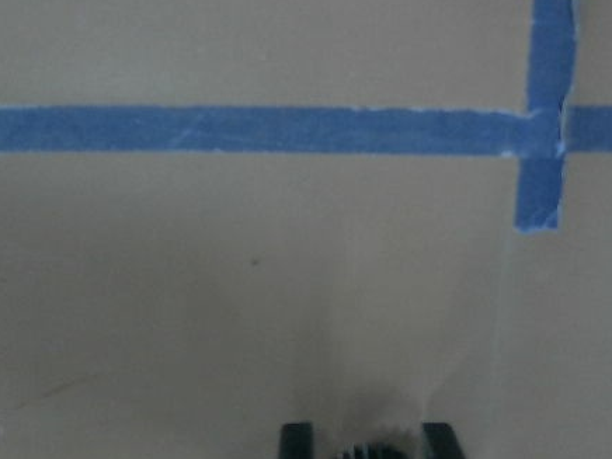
Say how far point 375,58 is from point 546,93. Use cm. My estimate is 3.7 cm.
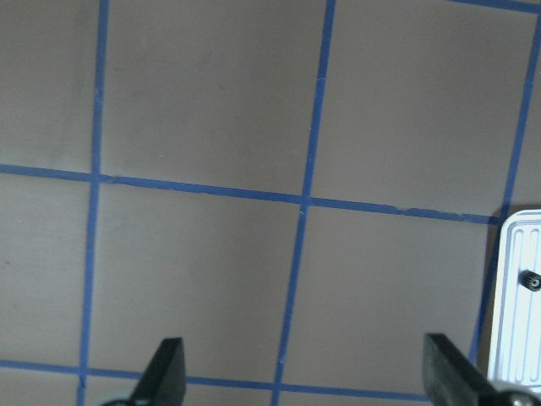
Say how far point 224,379 is from point 465,122. Use cm. My estimate is 42.0 cm.
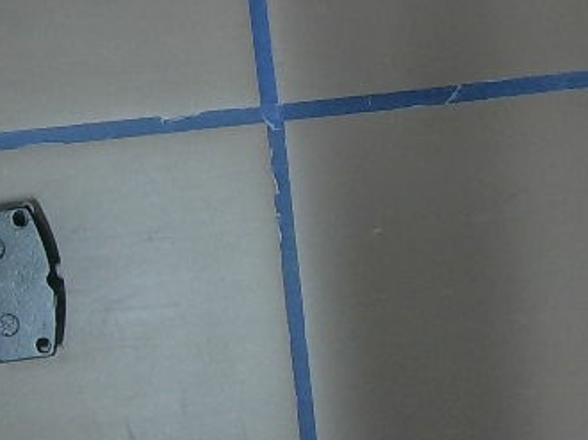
Say how far point 574,11 is from point 66,433. Use cm. My estimate is 38.4 cm.
